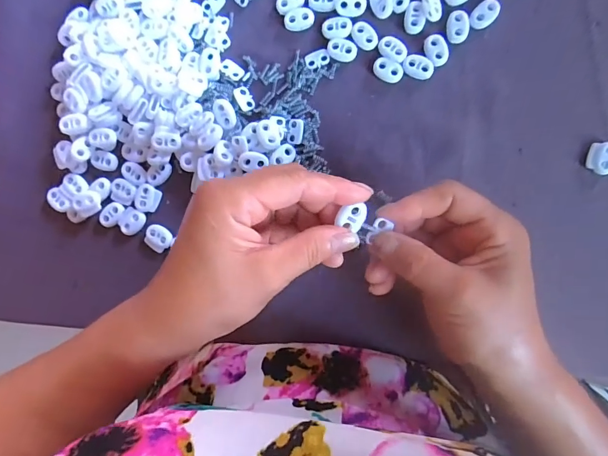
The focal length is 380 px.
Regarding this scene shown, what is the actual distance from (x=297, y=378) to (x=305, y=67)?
0.750 feet

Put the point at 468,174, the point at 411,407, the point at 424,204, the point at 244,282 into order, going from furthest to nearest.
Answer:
1. the point at 468,174
2. the point at 411,407
3. the point at 424,204
4. the point at 244,282

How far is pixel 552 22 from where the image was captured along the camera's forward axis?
28.2 cm

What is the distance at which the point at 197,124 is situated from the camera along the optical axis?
29.6cm

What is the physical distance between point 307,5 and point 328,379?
0.275 m

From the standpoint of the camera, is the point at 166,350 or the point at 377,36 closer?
the point at 166,350

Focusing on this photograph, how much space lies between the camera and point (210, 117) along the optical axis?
11.51 inches

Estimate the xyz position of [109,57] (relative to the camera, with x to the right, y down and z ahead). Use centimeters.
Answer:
(-15.0, -13.1, 29.9)

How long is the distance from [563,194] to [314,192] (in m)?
0.196

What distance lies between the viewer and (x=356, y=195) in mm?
215

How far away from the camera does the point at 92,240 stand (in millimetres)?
321

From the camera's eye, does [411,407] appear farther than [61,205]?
No

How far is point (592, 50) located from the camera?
0.282 meters

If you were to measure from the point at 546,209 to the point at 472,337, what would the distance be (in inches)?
5.26

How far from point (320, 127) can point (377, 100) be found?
4.8 centimetres

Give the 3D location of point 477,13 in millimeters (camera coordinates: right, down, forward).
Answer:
(126, -155, 279)

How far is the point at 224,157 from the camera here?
0.291 m

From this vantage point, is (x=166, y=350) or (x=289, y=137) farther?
(x=289, y=137)

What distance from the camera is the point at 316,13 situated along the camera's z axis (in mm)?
295

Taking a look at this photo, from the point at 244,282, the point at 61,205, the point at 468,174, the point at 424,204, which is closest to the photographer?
the point at 244,282

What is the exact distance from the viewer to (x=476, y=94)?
0.284 metres

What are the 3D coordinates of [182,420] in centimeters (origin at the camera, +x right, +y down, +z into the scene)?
(-5.4, 8.5, 16.9)

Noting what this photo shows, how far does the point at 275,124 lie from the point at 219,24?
0.315ft
